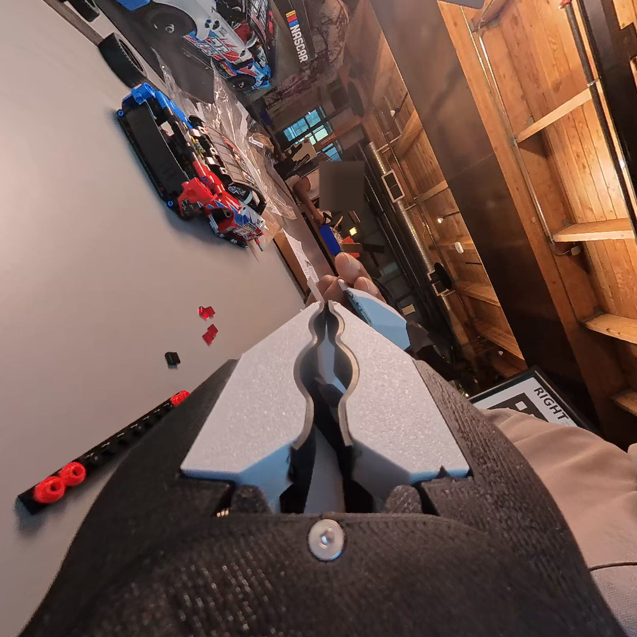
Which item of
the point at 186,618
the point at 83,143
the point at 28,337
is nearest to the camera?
the point at 186,618

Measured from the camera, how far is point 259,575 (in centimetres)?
4.5

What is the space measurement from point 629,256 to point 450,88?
8.963 feet

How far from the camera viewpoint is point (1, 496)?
93 mm

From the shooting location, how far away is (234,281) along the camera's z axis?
0.365m

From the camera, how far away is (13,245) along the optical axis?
14.1 cm

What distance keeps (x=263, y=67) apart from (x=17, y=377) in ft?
2.225

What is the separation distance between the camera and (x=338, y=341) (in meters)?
0.105

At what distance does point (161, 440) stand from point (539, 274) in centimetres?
469.8

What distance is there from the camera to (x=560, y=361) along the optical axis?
410.8 centimetres

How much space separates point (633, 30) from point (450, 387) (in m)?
3.444

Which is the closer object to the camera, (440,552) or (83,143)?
(440,552)

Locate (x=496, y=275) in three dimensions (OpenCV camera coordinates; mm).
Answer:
(2569, -603, 4300)

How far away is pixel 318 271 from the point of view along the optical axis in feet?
3.737

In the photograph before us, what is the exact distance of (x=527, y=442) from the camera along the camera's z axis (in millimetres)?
335

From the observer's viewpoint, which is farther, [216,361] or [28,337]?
[216,361]

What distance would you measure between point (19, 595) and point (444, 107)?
192.25 inches

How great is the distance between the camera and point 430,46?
3.630 m

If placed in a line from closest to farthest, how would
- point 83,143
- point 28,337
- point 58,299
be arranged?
point 28,337, point 58,299, point 83,143

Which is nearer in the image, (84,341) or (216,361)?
(84,341)

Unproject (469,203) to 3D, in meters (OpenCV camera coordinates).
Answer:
(2.070, -1.550, 4.142)

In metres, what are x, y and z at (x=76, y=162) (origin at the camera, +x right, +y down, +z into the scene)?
(-0.159, -0.102, 0.211)

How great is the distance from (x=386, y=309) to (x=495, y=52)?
4724mm
